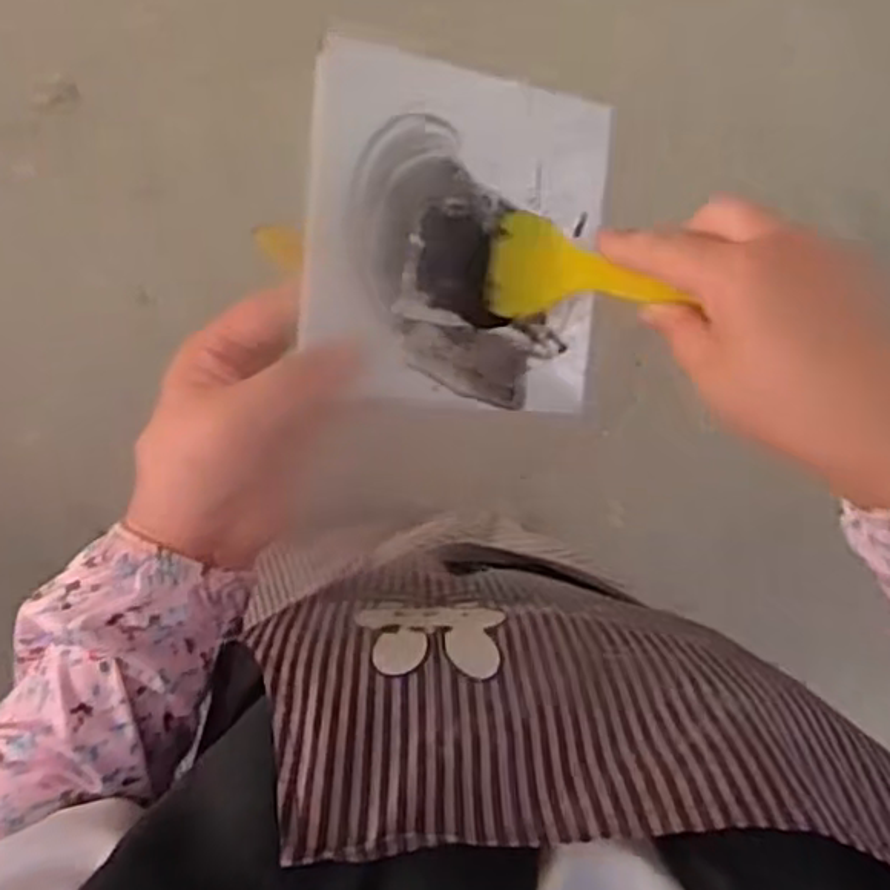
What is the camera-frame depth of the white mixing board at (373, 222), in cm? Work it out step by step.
Edge pixels: (444, 61), (444, 406)
Actual size across the line of sight ~ 15.7 cm
Size in the image = 406 - 61 = 345 px
Focal length ~ 950 px
Depth = focal length * actual size / size in the image = 950 * 15.7 / 345 = 43.2 cm
